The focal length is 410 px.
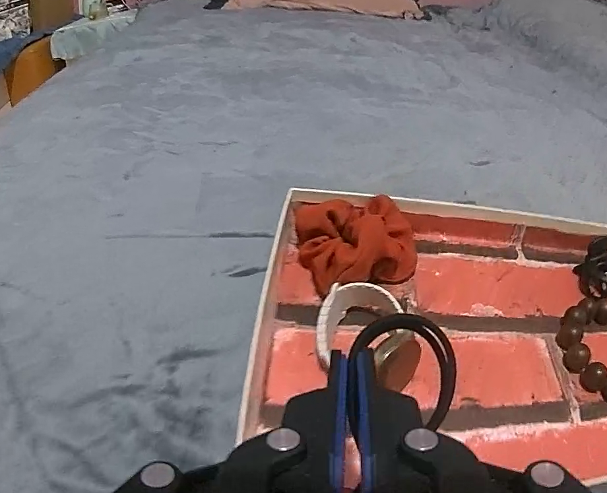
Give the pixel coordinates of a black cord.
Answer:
[439,347]

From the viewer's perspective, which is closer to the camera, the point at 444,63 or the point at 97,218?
the point at 97,218

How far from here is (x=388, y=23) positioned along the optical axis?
1072 mm

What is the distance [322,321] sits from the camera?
0.245m

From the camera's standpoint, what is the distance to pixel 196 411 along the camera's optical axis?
217 millimetres

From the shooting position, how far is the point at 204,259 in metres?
0.313

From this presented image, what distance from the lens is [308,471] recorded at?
2.74 inches

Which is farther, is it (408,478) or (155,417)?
(155,417)

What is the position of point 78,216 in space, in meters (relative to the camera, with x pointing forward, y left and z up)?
(0.347, 0.216, 0.029)

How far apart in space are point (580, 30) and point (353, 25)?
0.766m

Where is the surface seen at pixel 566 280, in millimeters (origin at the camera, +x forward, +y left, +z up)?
(303, -230, -29)

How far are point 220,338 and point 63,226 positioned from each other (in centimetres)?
20.4

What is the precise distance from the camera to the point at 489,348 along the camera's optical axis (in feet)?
0.828

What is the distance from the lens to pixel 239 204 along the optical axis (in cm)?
36.9

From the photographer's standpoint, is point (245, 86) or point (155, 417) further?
point (245, 86)

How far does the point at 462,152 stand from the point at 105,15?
5.580ft

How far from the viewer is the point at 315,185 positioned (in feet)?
1.307

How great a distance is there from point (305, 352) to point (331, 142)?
11.32 inches
